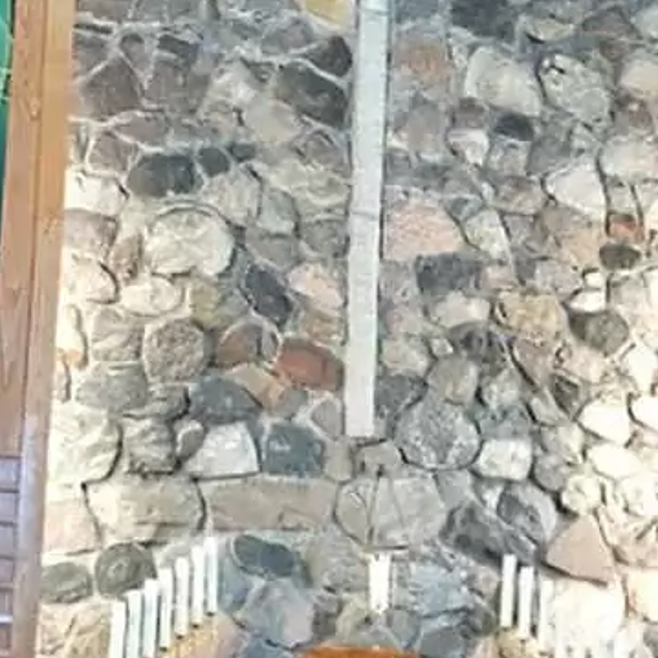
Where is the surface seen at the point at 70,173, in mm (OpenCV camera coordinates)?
(-781, -471, 6133)

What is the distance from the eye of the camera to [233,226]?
20.8 feet

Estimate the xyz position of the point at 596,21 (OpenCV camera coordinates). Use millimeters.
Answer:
(925, -1065, 7040)

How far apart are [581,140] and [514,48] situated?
0.39 meters

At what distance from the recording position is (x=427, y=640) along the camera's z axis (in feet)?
20.7

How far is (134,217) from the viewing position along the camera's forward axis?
6.19 meters

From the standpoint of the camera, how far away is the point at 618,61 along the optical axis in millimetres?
7047

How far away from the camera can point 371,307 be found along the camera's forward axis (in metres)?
6.46

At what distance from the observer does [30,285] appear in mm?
5516

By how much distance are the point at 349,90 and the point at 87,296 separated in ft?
3.79

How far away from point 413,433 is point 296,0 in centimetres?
145

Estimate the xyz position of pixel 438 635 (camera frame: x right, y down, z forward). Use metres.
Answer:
(0.34, 0.95, 6.34)

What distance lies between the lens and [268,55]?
6502 mm

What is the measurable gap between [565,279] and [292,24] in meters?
1.24

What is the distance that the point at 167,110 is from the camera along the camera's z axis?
630cm

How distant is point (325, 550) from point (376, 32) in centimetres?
171

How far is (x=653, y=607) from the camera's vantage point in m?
6.71

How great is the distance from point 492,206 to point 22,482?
208cm
